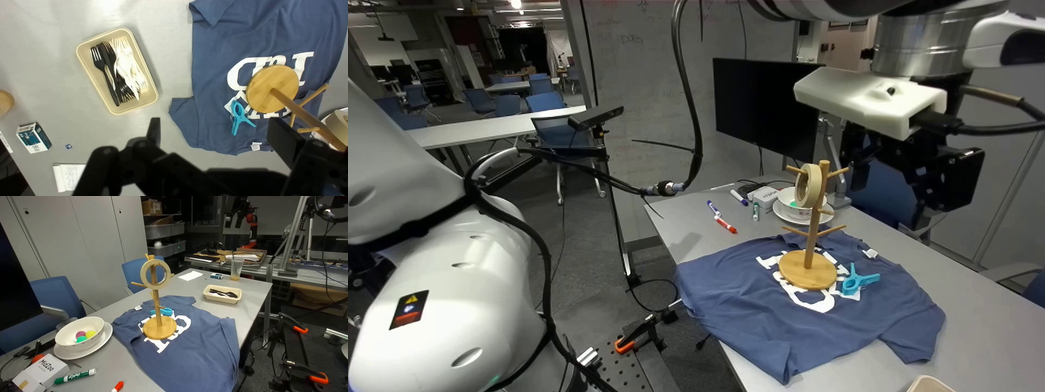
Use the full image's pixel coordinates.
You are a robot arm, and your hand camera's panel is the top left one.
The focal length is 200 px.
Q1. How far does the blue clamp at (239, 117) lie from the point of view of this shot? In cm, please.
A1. 66.8 cm, roughly.

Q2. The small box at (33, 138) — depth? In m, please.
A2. The small box at (33, 138) sits about 0.642 m away.

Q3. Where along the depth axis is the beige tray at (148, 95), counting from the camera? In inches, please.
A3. Roughly 23.7 in.

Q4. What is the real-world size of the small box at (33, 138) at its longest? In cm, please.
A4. I'd put the small box at (33, 138) at 10.3 cm.

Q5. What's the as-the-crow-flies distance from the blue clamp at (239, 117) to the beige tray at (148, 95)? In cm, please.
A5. Somewhere around 31.0 cm.

